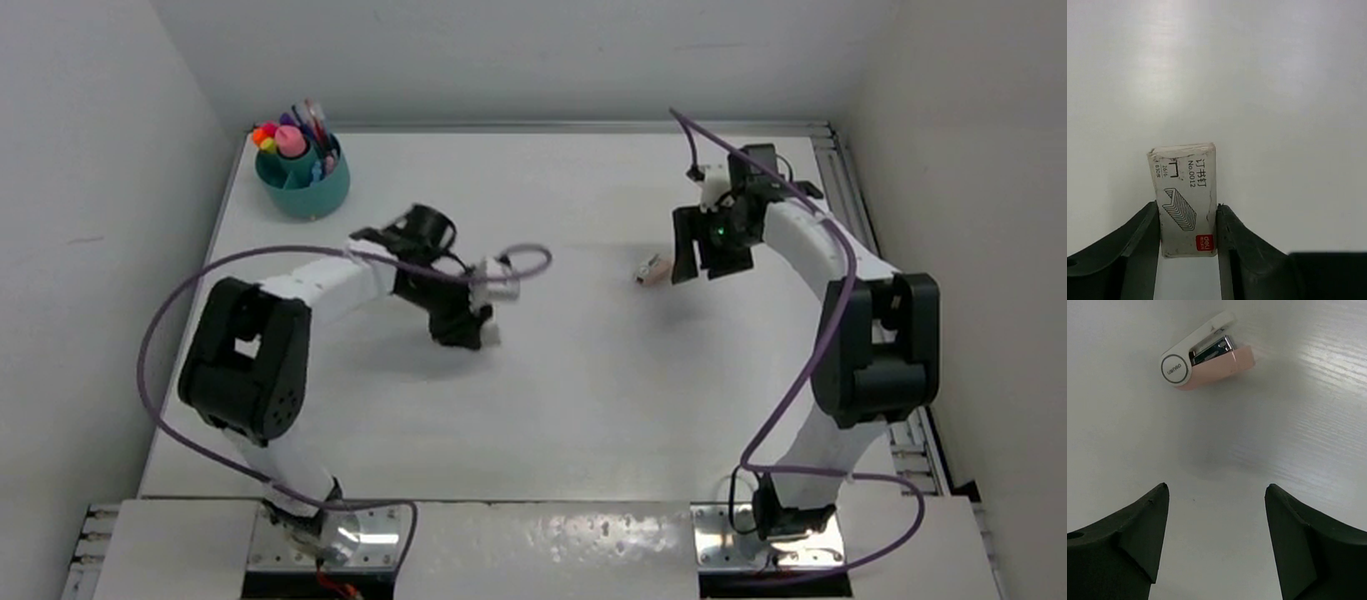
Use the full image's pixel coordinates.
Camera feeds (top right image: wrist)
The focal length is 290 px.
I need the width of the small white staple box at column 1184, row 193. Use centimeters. 2.7
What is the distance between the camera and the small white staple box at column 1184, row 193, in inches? 5.1
